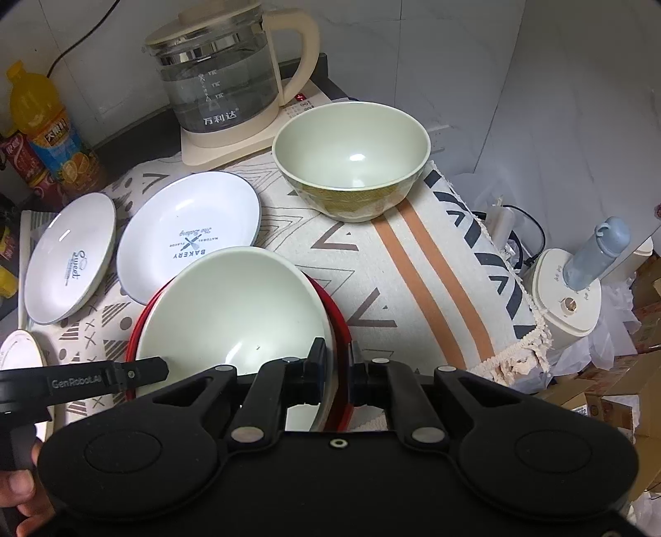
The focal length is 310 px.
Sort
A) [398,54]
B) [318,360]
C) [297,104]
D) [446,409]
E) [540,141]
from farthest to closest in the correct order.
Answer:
1. [540,141]
2. [398,54]
3. [297,104]
4. [318,360]
5. [446,409]

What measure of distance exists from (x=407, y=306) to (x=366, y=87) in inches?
20.01

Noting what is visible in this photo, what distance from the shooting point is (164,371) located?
0.160m

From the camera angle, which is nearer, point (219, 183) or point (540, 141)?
point (219, 183)

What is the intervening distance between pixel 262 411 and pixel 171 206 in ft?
1.113

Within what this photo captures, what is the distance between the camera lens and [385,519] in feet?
0.115

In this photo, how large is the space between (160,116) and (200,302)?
412mm

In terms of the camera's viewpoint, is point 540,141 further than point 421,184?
Yes

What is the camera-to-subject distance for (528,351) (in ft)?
0.831

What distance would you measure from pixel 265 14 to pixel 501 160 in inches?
34.21

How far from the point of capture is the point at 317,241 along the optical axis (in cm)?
30.2

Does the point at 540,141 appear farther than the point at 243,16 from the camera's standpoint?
Yes

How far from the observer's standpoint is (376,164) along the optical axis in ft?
1.105

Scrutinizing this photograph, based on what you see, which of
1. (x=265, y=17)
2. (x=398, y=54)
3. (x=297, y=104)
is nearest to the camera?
(x=265, y=17)

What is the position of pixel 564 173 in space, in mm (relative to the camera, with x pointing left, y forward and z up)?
(-621, 641, 270)

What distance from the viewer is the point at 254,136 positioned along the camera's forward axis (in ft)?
1.190

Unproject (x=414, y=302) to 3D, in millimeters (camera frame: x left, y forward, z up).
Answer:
(-69, 273, -28)

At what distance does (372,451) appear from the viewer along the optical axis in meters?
0.052

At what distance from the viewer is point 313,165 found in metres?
0.335

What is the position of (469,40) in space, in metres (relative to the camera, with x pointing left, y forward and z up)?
(-0.310, 0.522, 0.546)

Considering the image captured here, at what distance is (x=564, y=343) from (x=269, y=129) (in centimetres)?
71.2

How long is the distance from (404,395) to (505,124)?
98.3 centimetres

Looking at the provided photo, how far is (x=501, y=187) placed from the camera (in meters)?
0.878
